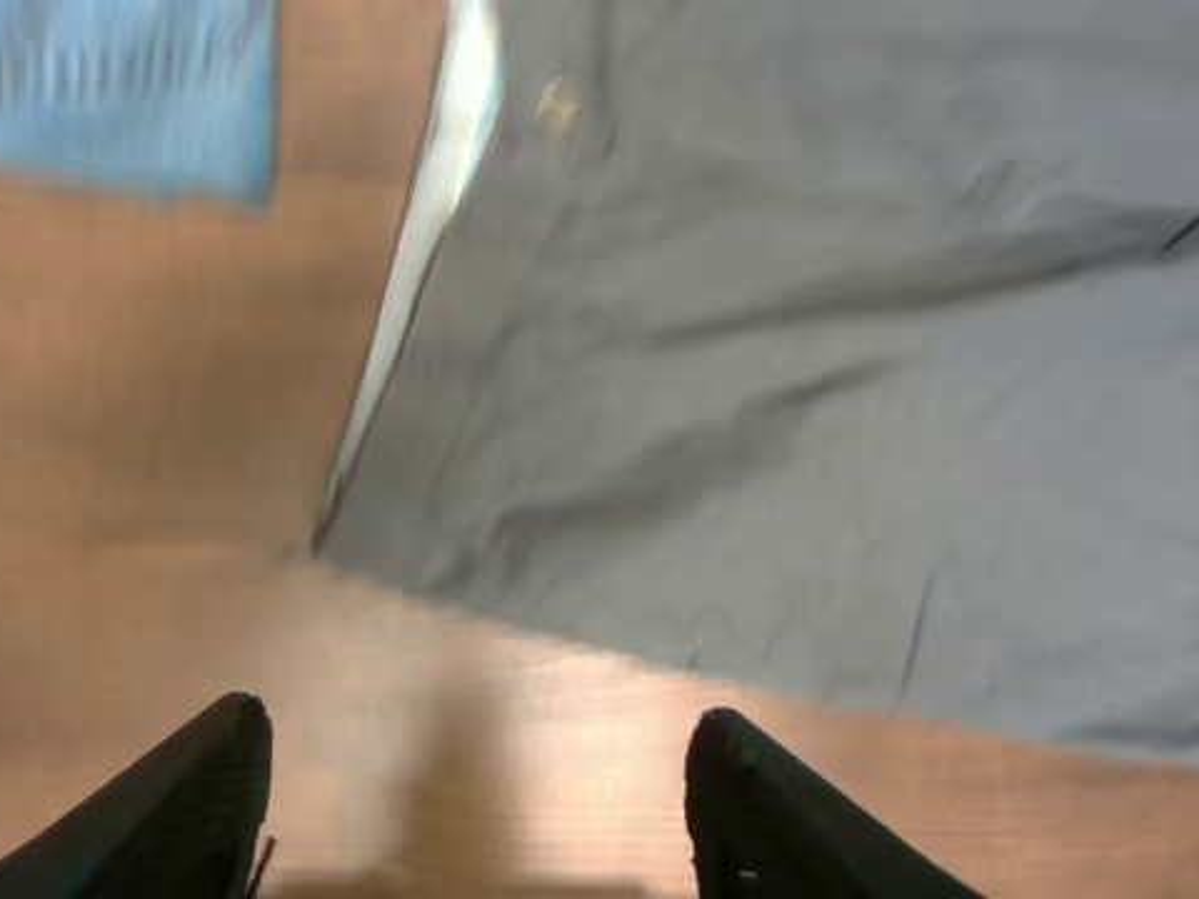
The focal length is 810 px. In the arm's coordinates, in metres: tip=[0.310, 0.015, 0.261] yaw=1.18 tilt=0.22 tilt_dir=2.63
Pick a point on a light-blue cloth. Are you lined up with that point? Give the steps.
Light-blue cloth: pixel (96, 91)
Spot straight below the gripper: (467, 379)
Gap right in the image ≈ -0.141 m
Gap up in the image ≈ 0.114 m
Image right, in the arm's axes = (cos(yaw), sin(yaw)) = (cos(1.18), sin(1.18)) = (0.381, 0.925)
Image up, in the arm's axes = (-sin(yaw), cos(yaw)) = (-0.925, 0.381)
Move = gap right * image right + gap up * image up = -0.141 * (0.381, 0.925) + 0.114 * (-0.925, 0.381) = (-0.159, -0.087) m
Goal = tip + move = (0.310, 0.015) + (-0.159, -0.087) = (0.151, -0.072) m
Distance to move = sqrt((-0.159)^2 + (-0.087)^2) = 0.181 m
Lined up (within 0.02 m)? 0.181 >= 0.02, so no
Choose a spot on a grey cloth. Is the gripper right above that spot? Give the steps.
Grey cloth: pixel (828, 425)
Spot straight below the gripper: (467, 379)
Gap right in the image ≈ 0.164 m
Gap up in the image ≈ -0.021 m
Image right, in the arm's axes = (cos(yaw), sin(yaw)) = (cos(1.18), sin(1.18)) = (0.381, 0.925)
Image up, in the arm's axes = (-sin(yaw), cos(yaw)) = (-0.925, 0.381)
Move = gap right * image right + gap up * image up = 0.164 * (0.381, 0.925) + (-0.021) * (-0.925, 0.381) = (0.082, 0.144) m
Goal = tip + move = (0.310, 0.015) + (0.082, 0.144) = (0.392, 0.159) m
Distance to move = sqrt(0.082^2 + 0.144^2) = 0.166 m
Lined up (within 0.02 m)? 0.166 >= 0.02, so no
